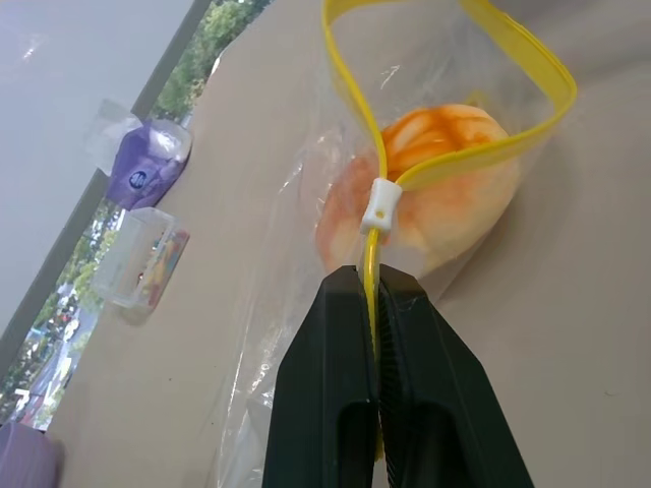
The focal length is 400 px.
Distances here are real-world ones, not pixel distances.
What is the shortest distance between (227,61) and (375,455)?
26.73 inches

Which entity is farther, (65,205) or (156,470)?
(65,205)

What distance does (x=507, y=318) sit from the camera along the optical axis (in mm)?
129

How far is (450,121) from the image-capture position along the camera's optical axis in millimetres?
138

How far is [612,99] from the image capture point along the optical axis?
0.134 m

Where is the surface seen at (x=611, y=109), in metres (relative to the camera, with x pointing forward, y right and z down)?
(0.133, 0.095, -0.047)

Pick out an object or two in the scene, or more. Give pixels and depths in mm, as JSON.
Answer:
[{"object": "small white slider", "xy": [380, 202], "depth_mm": 94}]

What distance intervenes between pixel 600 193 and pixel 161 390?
281 millimetres

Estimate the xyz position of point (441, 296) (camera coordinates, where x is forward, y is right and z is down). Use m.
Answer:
(0.150, 0.043, 0.018)

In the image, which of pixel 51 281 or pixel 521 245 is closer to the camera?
pixel 521 245

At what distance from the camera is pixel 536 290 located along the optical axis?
0.126 m

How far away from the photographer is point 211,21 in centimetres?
89.6

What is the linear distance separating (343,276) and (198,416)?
185 millimetres

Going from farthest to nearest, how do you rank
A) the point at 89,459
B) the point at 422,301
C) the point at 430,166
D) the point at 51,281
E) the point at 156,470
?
the point at 51,281 > the point at 89,459 > the point at 156,470 > the point at 430,166 > the point at 422,301

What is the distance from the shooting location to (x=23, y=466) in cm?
32.4

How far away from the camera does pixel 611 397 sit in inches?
3.99

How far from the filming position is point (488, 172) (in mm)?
129

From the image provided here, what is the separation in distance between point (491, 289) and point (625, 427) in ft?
0.173
